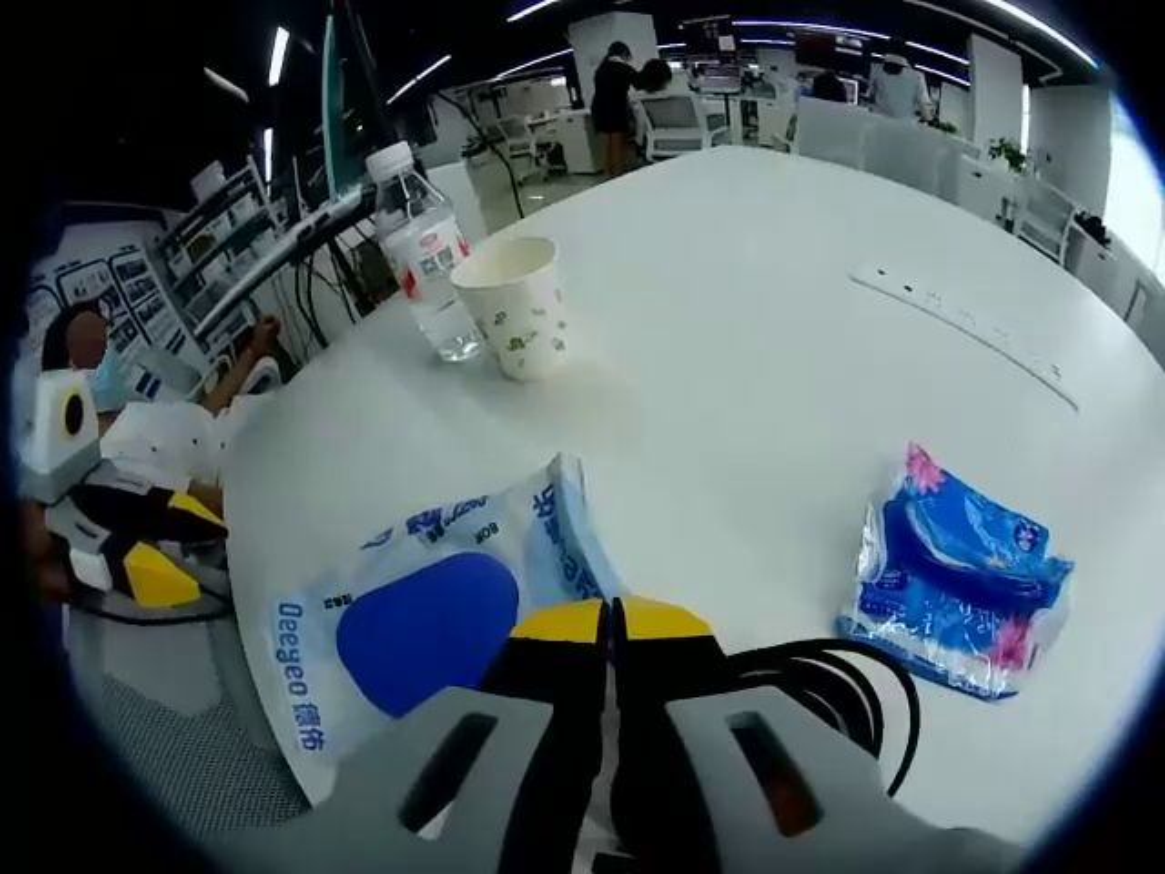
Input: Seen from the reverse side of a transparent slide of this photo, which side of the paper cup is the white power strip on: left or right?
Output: left
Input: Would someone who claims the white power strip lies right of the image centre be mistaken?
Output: no
